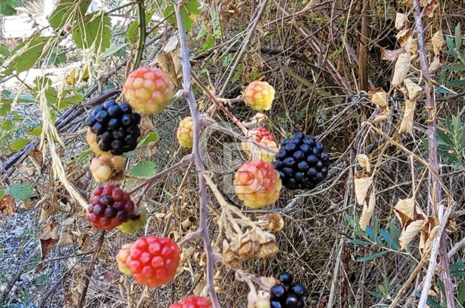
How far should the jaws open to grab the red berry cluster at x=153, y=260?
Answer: about 1.6 cm
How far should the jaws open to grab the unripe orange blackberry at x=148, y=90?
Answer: about 1.5 cm
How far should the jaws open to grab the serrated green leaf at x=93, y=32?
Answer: about 2.1 cm
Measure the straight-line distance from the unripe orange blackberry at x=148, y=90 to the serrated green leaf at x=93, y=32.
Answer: about 13.2 cm
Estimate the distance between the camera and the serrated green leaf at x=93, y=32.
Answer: about 33.3 cm
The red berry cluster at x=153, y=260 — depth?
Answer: about 20.5 cm
